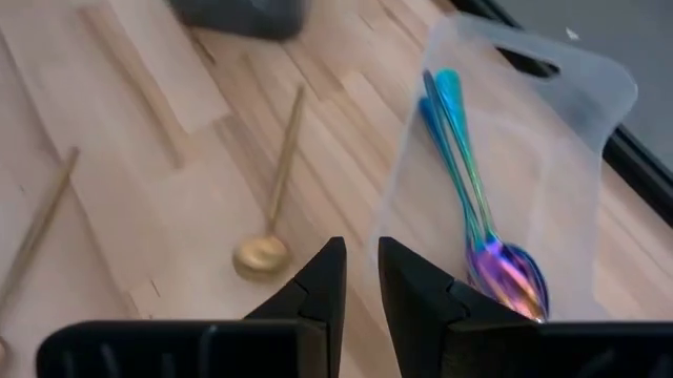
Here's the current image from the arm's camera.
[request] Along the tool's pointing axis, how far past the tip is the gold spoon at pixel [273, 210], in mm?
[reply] 145 millimetres.
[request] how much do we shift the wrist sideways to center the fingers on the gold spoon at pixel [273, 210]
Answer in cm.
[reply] 5.8 centimetres left.
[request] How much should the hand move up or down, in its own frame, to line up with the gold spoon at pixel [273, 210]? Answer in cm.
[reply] 5.2 centimetres down.
